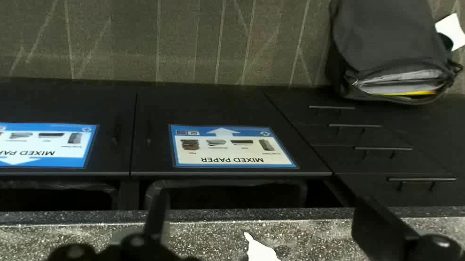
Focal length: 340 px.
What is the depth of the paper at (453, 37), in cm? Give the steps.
True span ≈ 13.4 cm
Opposite edges: (444, 18), (459, 48)
Apparent span = √((459 − 444)² + (48 − 18)²) = 34 px
Depth = focal length × true span ÷ apparent span = 340 × 13.4 ÷ 34 = 134.0 cm
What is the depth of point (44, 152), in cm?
76.4
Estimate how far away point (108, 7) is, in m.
1.173
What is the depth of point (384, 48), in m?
1.216
